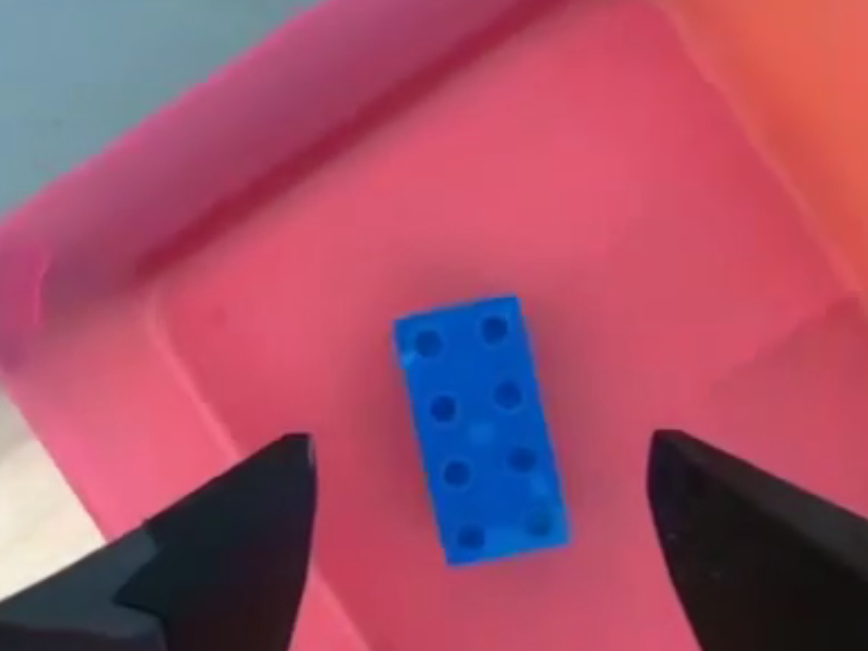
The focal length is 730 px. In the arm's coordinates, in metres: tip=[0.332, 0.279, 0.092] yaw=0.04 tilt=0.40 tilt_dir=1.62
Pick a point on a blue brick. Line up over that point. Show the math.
Blue brick: at (482, 426)
Going straight down, the gripper lands at: (461, 442)
Offset right in the image ≈ 0.005 m
Offset up in the image ≈ 0.004 m
Image right, in the arm's axes = (cos(yaw), sin(yaw)) = (cos(0.04), sin(0.04)) = (0.999, 0.040)
Image up, in the arm's axes = (-sin(yaw), cos(yaw)) = (-0.040, 0.999)
Move = offset right · image right + offset up · image up = 0.005 · (0.999, 0.040) + 0.004 · (-0.040, 0.999) = (0.005, 0.004) m
New position = tip + move = (0.332, 0.279) + (0.005, 0.004) = (0.337, 0.283) m
Length of the move = √(0.005² + 0.004²) = 0.006 m
Lined up before the move (within 0.02 m)? 0.006 < 0.02, so yes
